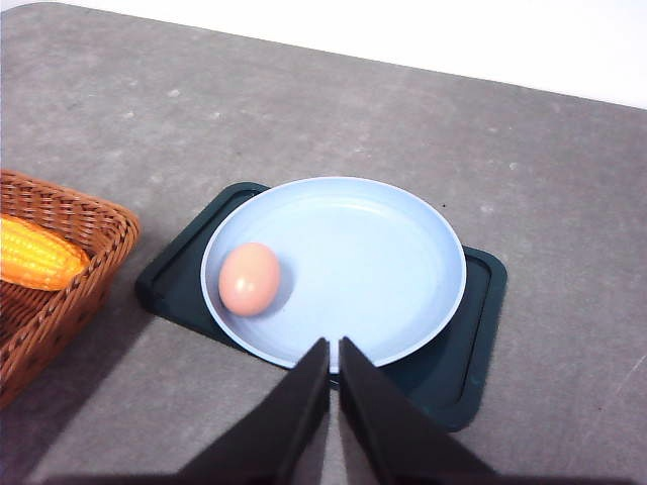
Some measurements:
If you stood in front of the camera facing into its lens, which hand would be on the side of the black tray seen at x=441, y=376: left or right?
left
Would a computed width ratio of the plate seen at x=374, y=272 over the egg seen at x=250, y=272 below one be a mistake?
yes
